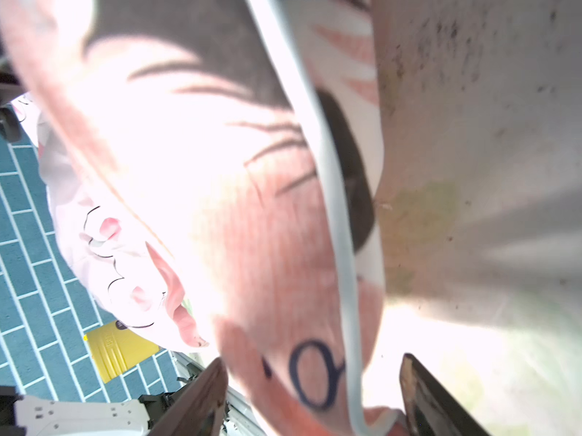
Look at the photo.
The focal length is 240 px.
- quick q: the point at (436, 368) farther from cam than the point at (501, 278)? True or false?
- True
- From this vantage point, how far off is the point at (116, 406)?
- 44.5 cm
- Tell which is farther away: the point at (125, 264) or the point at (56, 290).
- The point at (56, 290)
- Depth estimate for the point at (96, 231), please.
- 30.8 cm
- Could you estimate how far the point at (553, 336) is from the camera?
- 9.2 cm
